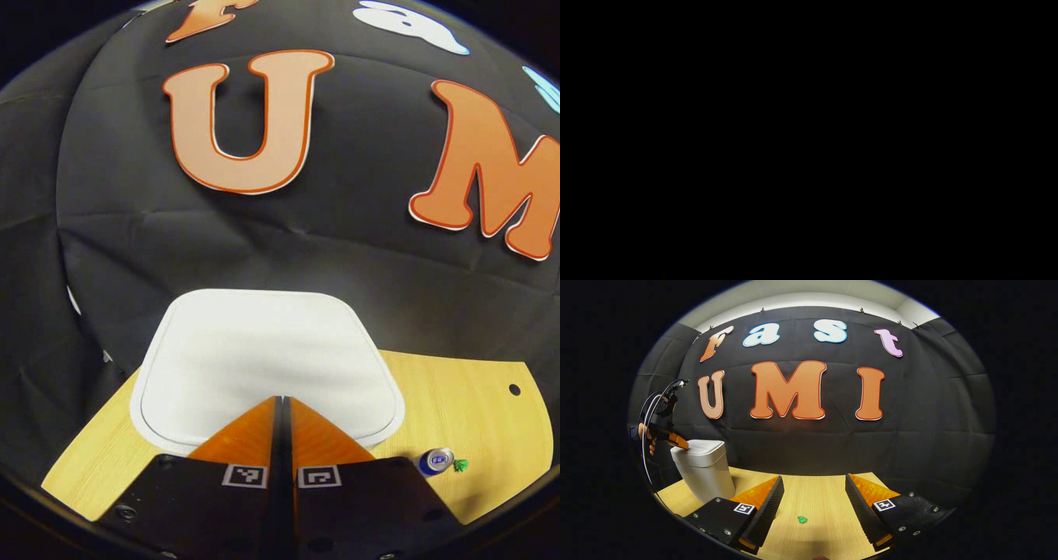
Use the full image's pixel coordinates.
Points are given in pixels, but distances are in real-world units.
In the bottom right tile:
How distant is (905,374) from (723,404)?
108.7 cm

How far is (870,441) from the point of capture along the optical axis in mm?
598

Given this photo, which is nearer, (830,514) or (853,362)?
(830,514)

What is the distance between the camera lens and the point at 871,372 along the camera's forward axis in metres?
0.530

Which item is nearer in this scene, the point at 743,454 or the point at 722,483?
the point at 722,483

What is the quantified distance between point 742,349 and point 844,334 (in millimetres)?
586

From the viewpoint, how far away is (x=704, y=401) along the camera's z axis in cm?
52.7

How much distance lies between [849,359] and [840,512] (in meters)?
0.785

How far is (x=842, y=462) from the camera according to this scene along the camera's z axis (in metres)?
0.630

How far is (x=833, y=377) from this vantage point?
533 mm

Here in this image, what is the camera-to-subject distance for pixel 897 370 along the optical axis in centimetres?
53.4

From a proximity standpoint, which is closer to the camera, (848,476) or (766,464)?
(848,476)

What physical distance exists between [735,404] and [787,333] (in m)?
0.516

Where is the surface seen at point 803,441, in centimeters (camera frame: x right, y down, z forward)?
(-3.2, 10.0, 59.6)

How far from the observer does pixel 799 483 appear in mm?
581

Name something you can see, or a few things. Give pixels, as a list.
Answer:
- white bin (702, 469)

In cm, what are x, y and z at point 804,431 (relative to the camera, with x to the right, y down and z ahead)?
(-2.3, 4.3, 58.3)

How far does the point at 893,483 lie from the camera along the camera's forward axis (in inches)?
25.54
